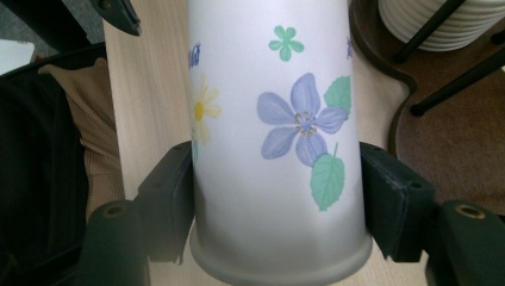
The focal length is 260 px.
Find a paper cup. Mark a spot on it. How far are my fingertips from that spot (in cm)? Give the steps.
Where the fingertips would meet: pixel (272, 162), depth ≈ 11.2 cm
Paper cup: pixel (279, 235), depth ≈ 5.9 cm
Ahead = object depth - fingertip depth = 5.9 - 11.2 = -5.3 cm
Right of the fingertips ≈ -0.3 cm
Down from the fingertips ≈ 1.3 cm
Straight-line distance = sqrt(ahead^2 + right^2 + down^2) = sqrt((-5.3)^2 + (-0.3)^2 + 1.3^2) = 5.5 cm
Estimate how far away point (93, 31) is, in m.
1.033
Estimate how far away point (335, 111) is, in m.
0.061
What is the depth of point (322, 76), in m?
0.060
